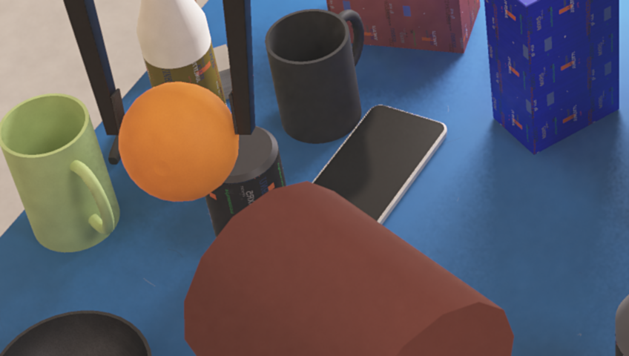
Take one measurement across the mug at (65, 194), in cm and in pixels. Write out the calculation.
Physical span ≈ 13.7 cm
Edge pixels: (33, 97), (84, 249)
Span in the image = √((84 − 33)² + (249 − 97)²) = 160 px
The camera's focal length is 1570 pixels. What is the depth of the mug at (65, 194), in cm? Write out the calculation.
Depth = focal length × physical span / span in the image = 1570 × 13.7 / 160 = 134.4 cm
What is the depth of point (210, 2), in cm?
157.0
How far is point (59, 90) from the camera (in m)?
2.713
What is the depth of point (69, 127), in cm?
134.6
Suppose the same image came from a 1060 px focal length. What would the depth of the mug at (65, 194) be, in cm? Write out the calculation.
Depth = focal length × physical span / span in the image = 1060 × 13.7 / 160 = 90.8 cm
